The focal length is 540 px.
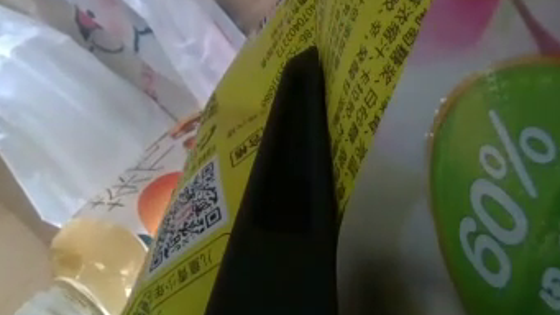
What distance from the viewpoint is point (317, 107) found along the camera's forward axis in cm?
9.0

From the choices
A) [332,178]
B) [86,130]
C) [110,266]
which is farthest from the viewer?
[86,130]

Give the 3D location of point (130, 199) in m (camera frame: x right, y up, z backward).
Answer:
(-0.076, -0.021, -0.280)

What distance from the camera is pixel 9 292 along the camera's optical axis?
2.004 feet

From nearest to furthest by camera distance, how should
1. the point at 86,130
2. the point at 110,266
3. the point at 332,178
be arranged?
1. the point at 332,178
2. the point at 110,266
3. the point at 86,130

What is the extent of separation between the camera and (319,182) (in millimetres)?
82

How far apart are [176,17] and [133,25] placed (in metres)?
0.10

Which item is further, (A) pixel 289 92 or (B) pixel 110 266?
(B) pixel 110 266

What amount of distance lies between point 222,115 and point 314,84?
0.04 m

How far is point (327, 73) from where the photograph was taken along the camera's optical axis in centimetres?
9.4

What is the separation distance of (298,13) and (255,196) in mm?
49

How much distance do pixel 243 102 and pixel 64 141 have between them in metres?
0.33

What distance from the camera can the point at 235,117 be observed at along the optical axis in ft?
0.39

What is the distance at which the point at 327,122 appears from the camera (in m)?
0.09

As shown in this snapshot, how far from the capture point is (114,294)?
26.2cm

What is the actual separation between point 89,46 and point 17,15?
4.9cm

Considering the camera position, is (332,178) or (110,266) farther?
(110,266)

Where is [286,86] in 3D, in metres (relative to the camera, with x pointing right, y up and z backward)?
(0.001, 0.013, -0.097)

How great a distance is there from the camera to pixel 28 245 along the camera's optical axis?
0.64m

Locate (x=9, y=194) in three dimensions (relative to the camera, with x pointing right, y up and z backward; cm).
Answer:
(-30.5, -4.0, -61.9)

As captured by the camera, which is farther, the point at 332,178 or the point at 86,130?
the point at 86,130

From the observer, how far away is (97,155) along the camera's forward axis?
0.41 metres

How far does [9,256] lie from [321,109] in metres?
0.63
